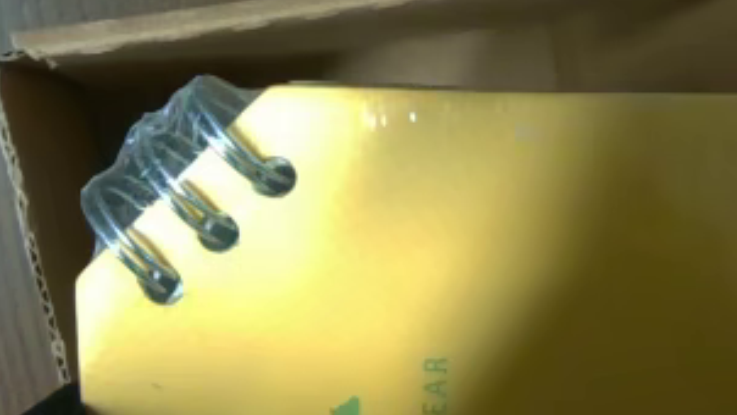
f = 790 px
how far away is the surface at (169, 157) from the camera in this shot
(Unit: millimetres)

I'd say 78 mm.

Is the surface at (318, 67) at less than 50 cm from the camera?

Yes

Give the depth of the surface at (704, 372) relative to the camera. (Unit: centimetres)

That's 8 cm.

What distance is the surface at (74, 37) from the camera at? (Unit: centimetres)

Looks like 11 cm.

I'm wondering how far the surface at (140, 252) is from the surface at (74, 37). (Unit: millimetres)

Estimated: 40 mm.

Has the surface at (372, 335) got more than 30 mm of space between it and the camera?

Yes

